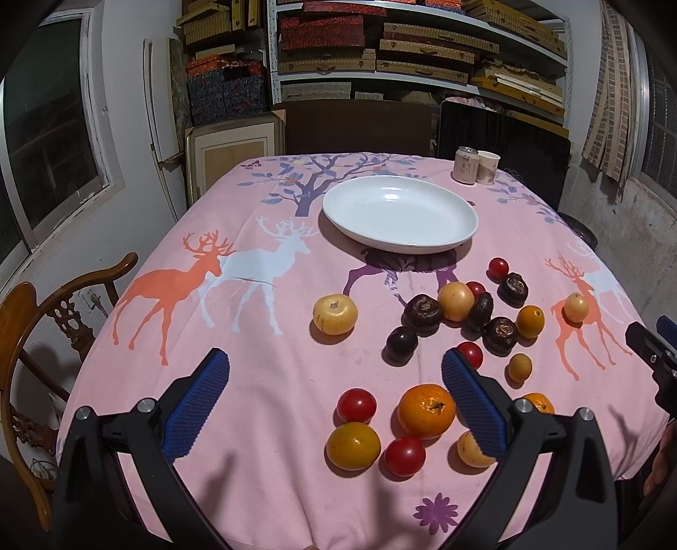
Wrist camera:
Would you say the point at x=299, y=364 is behind the point at x=444, y=133, depth-wise, from the camera's view?
A: Yes
B: No
Answer:
B
What's the z-distance of the point at x=334, y=108 from the camera?
A: 60.7 centimeters
B: 122.2 centimeters
C: 245.9 centimeters
Answer:
B
Depth of the point at x=202, y=483 from the viewer?
A: 5.3 centimeters
B: 8.5 centimeters
C: 13.6 centimeters
Answer:
C
Which lies at a shorter distance from the camera: the point at x=190, y=120 or the point at x=531, y=398?
A: the point at x=531, y=398
B: the point at x=190, y=120
Answer:
A
How far from the point at x=531, y=398 is the point at x=528, y=391?
A: 1.6 centimeters
B: 4.6 centimeters
C: 2.7 centimeters
D: 7.8 centimeters
Answer:
B
I'd like the distance from the camera to the point at x=528, y=391.
A: 4.1 centimeters
B: 40.6 centimeters
C: 18.9 centimeters
D: 8.8 centimeters
Answer:
C
